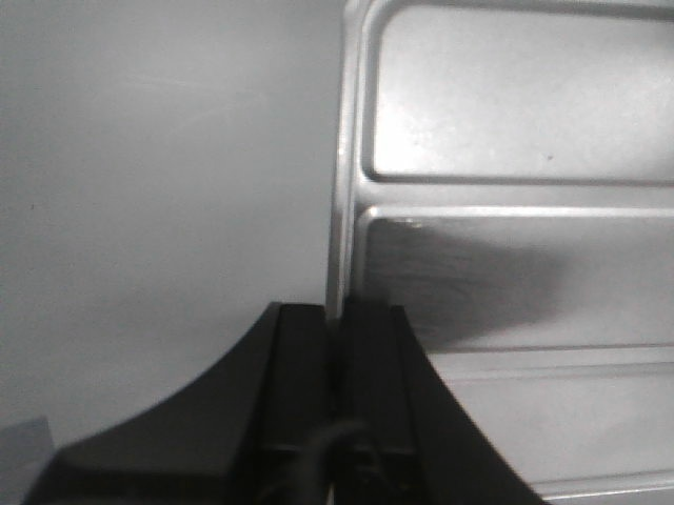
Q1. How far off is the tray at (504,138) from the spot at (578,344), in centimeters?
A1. 5.7

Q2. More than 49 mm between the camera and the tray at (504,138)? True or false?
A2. True.

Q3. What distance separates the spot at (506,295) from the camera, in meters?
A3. 0.125

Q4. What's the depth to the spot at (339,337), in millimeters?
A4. 108

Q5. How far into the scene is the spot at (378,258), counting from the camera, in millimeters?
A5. 121

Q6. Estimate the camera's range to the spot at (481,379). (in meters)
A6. 0.134

